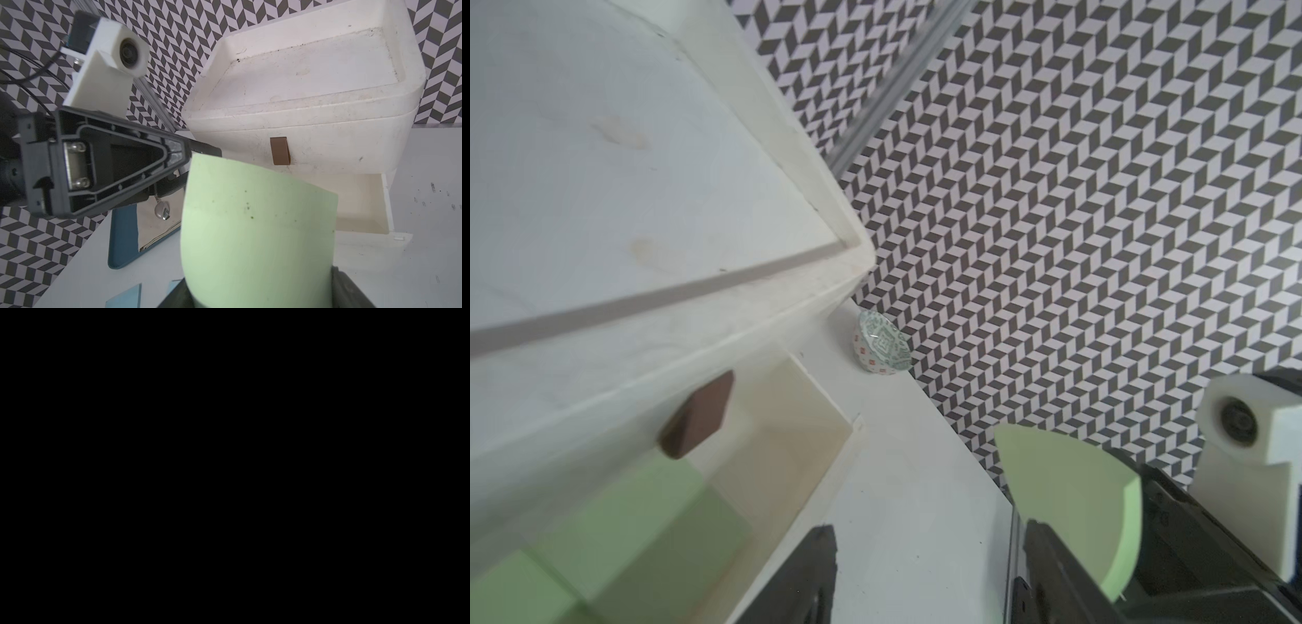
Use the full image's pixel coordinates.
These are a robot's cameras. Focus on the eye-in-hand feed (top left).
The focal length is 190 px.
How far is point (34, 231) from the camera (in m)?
0.480
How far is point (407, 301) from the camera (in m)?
0.263
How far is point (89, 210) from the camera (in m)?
0.126
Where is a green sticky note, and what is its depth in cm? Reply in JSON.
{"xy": [257, 223], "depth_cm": 6.2}
